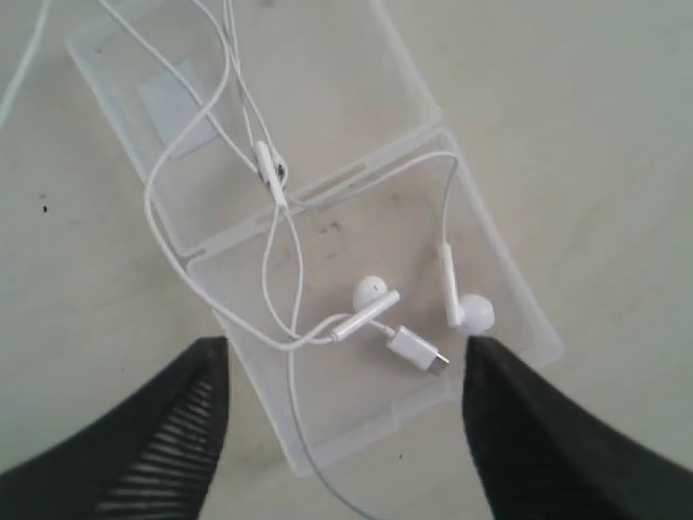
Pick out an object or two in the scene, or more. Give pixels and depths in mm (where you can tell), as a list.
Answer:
- white sticker [174, 104]: 212 mm
- plug [417, 350]: 210 mm
- white earphone cable [271, 174]

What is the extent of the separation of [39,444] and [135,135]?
13.9 centimetres

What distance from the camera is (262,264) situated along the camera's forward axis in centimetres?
21.5

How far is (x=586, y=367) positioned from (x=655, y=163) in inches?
3.24

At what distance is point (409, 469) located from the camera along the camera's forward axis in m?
0.220

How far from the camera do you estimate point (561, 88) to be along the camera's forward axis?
0.201m

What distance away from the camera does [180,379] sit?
0.095m

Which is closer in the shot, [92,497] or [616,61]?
[92,497]

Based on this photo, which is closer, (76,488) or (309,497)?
(76,488)

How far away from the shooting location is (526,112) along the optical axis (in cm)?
20.3

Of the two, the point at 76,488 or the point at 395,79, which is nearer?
the point at 76,488

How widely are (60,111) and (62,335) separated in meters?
0.092

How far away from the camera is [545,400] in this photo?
3.49 inches

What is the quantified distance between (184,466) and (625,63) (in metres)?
0.198

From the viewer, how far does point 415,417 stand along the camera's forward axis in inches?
8.57

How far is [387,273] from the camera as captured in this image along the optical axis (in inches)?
8.36

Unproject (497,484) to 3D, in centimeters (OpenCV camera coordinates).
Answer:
(2.8, 4.6, 10.0)

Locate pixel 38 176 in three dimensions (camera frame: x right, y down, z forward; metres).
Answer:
(-0.125, -0.024, 0.219)
